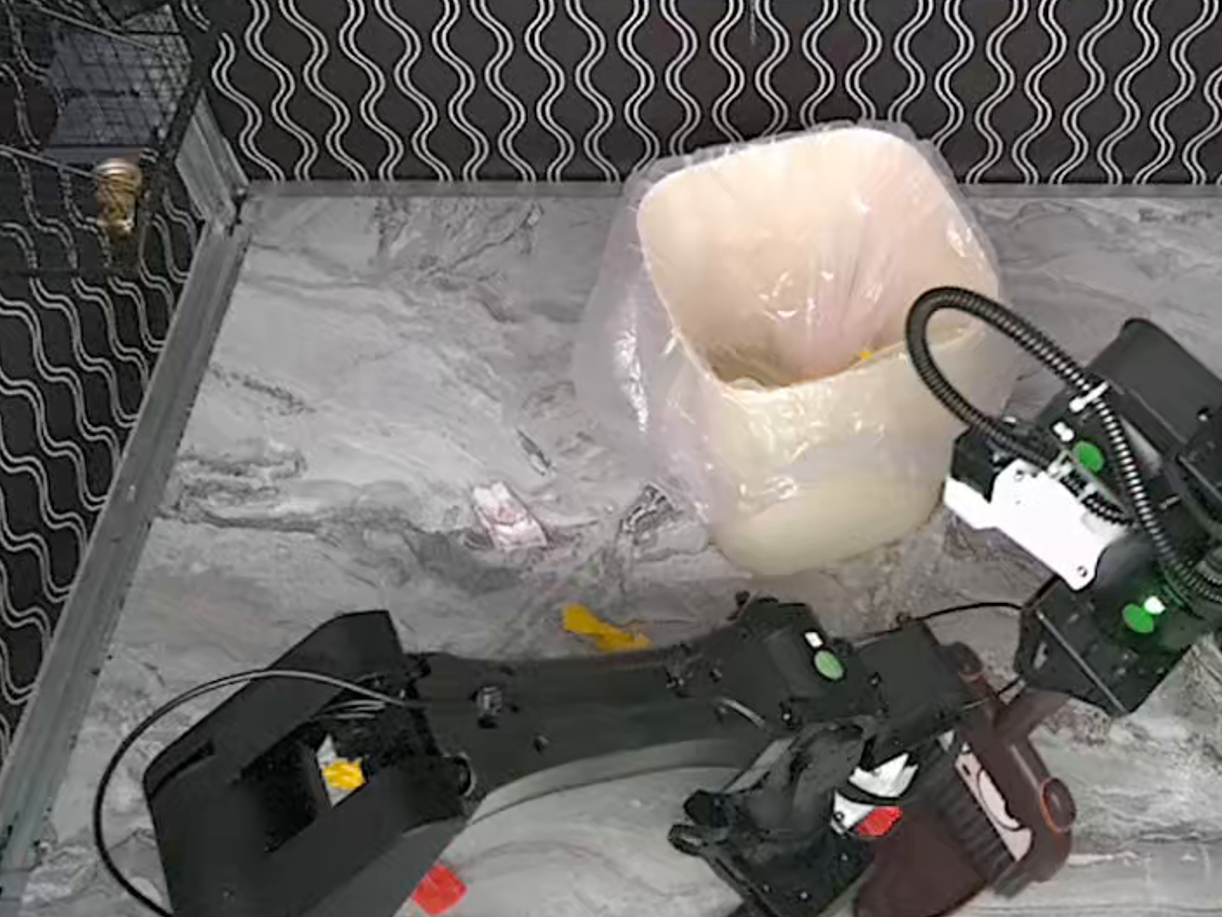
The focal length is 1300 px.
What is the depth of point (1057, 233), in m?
1.190
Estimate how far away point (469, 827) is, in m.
0.478
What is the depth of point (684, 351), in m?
0.786
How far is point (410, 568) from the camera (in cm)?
98.1
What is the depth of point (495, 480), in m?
1.028
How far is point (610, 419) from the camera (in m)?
0.831
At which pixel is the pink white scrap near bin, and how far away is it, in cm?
(509, 521), 99.7 cm
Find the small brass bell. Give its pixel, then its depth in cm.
(118, 179), 83.1 cm
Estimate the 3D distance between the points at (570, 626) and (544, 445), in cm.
17.2
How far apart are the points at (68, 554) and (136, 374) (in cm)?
18.4
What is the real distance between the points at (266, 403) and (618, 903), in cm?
50.4
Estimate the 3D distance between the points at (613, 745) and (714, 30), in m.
0.761
